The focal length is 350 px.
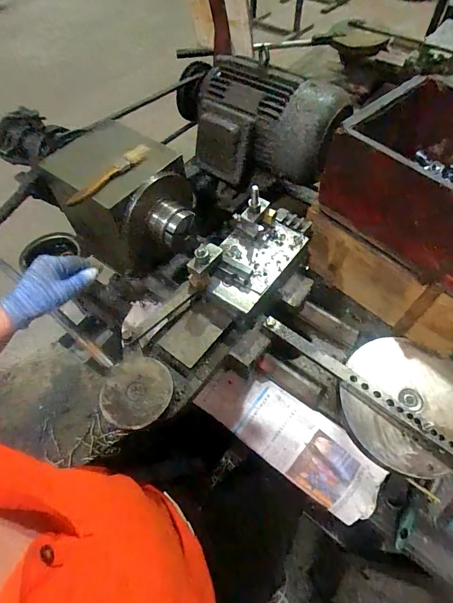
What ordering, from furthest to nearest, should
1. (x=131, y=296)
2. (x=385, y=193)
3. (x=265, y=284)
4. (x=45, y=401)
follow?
(x=45, y=401) → (x=131, y=296) → (x=385, y=193) → (x=265, y=284)

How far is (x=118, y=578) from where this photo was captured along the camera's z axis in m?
0.267

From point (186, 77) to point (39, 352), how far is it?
1212mm

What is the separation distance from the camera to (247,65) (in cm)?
70.6

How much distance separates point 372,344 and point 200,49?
3.557ft

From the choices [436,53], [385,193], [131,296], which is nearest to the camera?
[385,193]

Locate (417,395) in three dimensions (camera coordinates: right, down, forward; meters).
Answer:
(0.268, 0.132, 0.487)

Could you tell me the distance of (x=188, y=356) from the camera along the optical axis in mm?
515

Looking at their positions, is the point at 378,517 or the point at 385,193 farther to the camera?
the point at 385,193

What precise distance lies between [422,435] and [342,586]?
0.855 metres

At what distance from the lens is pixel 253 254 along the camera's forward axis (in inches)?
22.13

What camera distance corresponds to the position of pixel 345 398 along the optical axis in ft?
1.611

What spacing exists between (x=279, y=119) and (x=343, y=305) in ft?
1.292

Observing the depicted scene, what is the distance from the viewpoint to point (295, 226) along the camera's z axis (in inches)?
24.44

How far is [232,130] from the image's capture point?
2.313 feet

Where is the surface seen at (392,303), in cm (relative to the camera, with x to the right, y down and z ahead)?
(32.3, 0.3, 67.8)

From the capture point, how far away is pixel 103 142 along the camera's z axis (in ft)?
1.952

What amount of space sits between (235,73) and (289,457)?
2.410ft

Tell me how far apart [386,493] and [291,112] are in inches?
27.13

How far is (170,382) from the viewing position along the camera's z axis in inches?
19.01

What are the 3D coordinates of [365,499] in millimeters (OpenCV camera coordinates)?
(213, 303, 531)

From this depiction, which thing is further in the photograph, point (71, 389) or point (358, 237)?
point (71, 389)

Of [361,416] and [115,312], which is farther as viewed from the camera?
[115,312]
